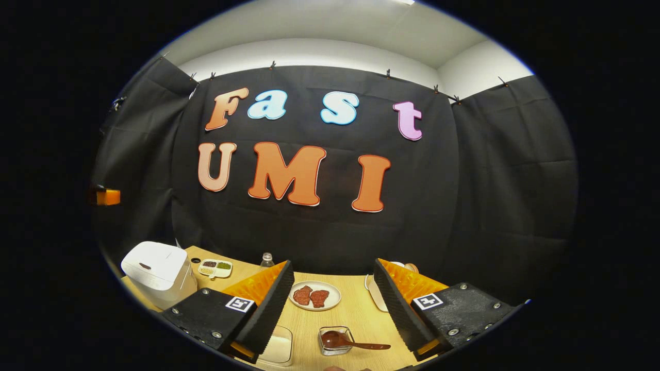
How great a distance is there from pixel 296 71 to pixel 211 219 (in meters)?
1.128

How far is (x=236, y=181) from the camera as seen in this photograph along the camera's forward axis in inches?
29.54

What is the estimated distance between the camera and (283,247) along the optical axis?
0.766 meters

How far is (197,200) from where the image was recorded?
2.542ft

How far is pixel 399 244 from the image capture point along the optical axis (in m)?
0.805

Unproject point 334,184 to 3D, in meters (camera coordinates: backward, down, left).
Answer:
(-0.771, -0.027, -0.015)

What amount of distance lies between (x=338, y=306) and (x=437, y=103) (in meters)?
1.462

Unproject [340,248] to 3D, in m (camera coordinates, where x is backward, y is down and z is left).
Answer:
(-0.784, 0.335, -0.044)

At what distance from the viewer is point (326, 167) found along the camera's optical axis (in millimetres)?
764

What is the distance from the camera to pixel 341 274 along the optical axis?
0.790m

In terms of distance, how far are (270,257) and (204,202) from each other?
25.35 inches

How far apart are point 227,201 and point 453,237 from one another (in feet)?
4.252

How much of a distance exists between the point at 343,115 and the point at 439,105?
2.552 ft

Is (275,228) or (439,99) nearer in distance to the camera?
(275,228)

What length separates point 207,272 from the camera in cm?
47.3

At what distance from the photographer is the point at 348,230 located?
0.784 metres

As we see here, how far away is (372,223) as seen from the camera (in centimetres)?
79.4

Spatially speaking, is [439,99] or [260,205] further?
[439,99]

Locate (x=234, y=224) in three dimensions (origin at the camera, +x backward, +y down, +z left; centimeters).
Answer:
(-76.2, 21.3, 51.5)

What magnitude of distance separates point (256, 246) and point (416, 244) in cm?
87.0

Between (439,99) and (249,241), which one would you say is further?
(439,99)
